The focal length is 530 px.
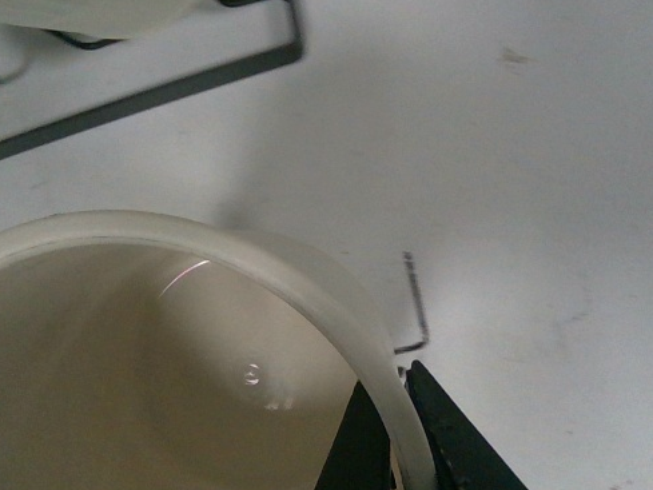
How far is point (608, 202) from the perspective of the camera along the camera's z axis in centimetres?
18.6

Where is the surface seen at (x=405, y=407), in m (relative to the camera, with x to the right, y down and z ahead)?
(0.011, 0.023, 0.075)

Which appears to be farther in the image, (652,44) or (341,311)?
(652,44)

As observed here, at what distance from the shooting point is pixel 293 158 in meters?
0.21

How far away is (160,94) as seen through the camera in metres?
0.23

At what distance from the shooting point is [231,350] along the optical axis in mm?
162

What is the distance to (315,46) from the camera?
215mm

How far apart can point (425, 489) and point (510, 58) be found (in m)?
0.17

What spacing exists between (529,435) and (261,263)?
15.6cm

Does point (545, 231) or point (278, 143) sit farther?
point (278, 143)

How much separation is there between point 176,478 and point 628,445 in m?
0.15

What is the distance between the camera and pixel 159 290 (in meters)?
0.16

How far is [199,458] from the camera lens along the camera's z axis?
0.512 feet

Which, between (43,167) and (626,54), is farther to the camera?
(43,167)

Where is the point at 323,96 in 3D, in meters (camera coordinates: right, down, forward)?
(-0.001, -0.059, 0.213)

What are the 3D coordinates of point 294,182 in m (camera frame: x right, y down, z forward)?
(-0.013, -0.025, 0.213)

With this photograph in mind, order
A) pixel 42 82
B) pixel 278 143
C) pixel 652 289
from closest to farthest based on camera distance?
pixel 652 289, pixel 278 143, pixel 42 82

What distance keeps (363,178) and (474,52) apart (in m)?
0.06

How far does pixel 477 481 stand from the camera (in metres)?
0.07

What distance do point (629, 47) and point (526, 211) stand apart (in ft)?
0.23

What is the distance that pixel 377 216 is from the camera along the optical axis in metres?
0.20

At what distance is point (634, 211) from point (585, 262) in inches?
0.95

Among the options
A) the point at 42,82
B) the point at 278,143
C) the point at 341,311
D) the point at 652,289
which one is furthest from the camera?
the point at 42,82
